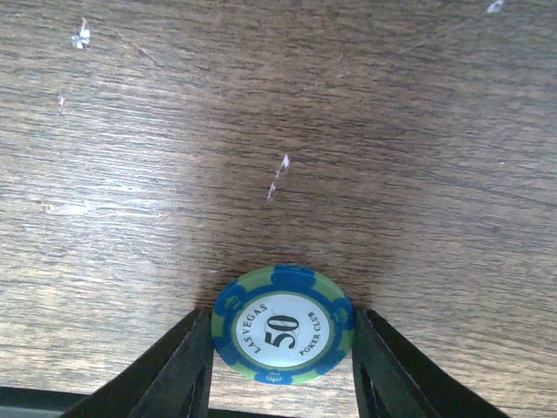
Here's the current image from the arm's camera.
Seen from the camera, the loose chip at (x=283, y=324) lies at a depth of 0.091 metres.
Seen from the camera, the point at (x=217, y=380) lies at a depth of 0.109 metres.
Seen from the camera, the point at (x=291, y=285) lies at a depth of 0.087 metres.
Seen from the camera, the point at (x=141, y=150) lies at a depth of 0.077 metres.
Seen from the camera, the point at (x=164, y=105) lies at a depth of 0.073 metres.
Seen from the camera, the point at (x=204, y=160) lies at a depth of 0.078 metres.
